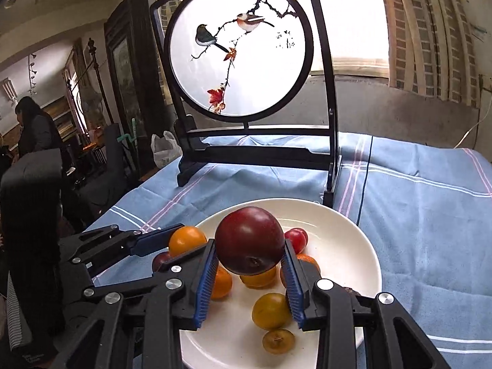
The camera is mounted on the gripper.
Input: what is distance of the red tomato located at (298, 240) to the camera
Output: That's 0.222 m.
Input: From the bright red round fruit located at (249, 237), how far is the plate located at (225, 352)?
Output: About 0.154 m, straight-line.
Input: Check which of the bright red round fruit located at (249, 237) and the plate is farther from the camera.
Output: The plate, I'd say.
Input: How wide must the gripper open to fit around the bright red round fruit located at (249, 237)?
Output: 0.037 m, roughly.
